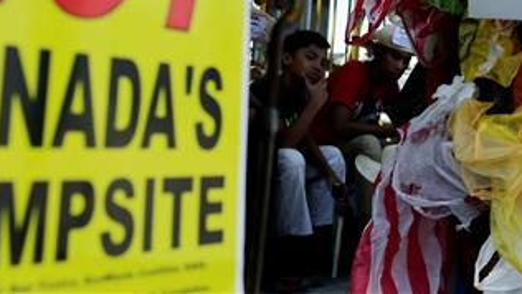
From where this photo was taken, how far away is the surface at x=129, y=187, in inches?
84.1 in.
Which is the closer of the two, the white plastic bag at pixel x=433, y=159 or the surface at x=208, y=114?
The surface at x=208, y=114.
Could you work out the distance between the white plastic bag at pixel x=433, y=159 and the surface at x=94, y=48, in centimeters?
165.2 cm.
